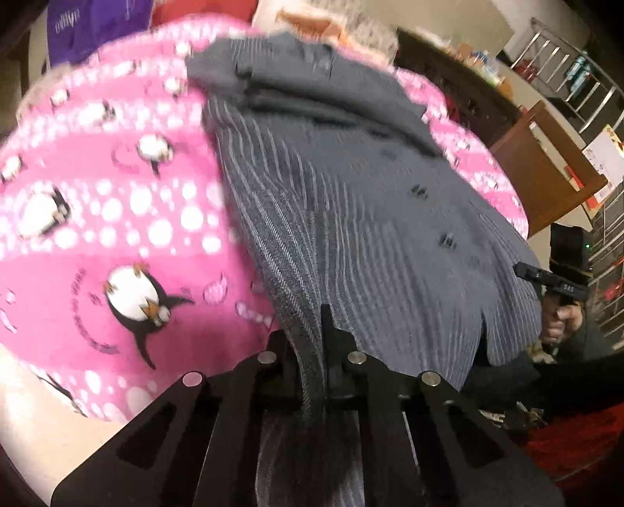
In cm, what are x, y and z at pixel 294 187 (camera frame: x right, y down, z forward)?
(-1.1, -5.0, 17.3)

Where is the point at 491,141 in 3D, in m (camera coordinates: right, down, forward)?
(0.793, -0.496, 0.734)

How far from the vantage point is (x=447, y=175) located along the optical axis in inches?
13.44

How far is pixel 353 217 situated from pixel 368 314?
0.081m

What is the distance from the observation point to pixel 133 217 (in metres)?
0.136

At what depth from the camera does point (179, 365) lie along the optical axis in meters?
0.105

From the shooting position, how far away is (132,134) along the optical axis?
0.165 metres

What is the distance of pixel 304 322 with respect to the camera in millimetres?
96

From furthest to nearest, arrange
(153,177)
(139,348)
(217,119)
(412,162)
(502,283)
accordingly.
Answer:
(412,162) → (502,283) → (217,119) → (153,177) → (139,348)

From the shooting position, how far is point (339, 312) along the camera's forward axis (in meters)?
0.149

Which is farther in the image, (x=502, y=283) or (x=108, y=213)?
(x=502, y=283)

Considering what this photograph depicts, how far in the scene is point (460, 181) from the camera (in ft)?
1.132

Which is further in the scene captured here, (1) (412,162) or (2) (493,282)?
(1) (412,162)

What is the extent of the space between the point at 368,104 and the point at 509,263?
279 mm

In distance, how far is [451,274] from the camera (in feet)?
0.682

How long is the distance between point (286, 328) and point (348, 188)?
15.4cm

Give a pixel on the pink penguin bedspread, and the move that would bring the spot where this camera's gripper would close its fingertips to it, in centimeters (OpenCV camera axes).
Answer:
(116, 218), offset (-13.5, -6.1, -0.2)

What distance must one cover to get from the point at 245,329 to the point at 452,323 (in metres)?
0.168
